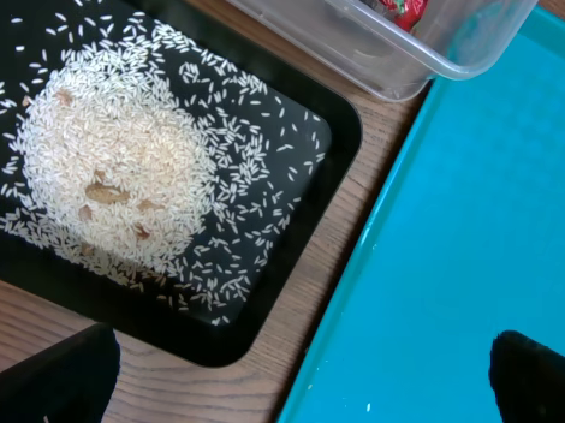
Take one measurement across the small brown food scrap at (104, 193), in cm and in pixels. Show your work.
True size ≈ 2.6 cm
Edges: (85, 189), (126, 199)
Size in pixels = √((126 − 85)² + (199 − 189)²) = 42 px
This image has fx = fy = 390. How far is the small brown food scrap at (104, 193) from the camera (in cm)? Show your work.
Distance = focal length × true size ÷ size in pixels = 390 × 2.6 ÷ 42 = 24.1 cm
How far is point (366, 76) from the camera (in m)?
0.27
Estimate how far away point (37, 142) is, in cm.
24.4
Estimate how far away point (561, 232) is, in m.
0.30
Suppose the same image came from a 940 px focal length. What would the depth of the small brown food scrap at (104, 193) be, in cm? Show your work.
Distance = focal length × true size ÷ size in pixels = 940 × 2.6 ÷ 42 = 58.2 cm
